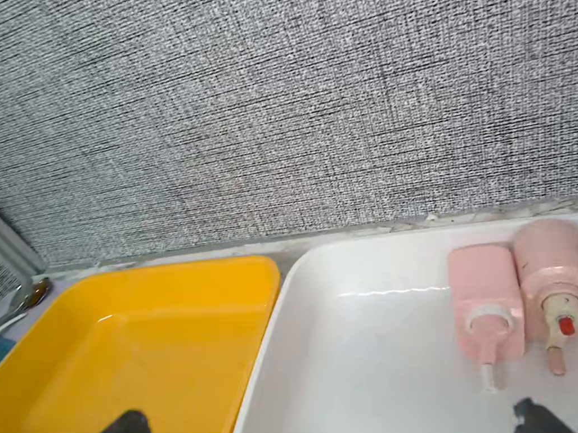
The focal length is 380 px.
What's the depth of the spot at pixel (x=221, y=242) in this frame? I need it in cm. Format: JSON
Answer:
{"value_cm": 67.4}
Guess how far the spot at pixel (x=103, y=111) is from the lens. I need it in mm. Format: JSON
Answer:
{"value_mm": 591}
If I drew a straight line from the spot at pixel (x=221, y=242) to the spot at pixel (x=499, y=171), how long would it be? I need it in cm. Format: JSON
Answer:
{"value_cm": 45.2}
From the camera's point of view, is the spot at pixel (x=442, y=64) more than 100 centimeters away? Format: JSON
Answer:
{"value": false}
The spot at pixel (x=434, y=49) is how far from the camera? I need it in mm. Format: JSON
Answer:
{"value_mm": 410}
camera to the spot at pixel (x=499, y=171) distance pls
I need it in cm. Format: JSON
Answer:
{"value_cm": 46.2}
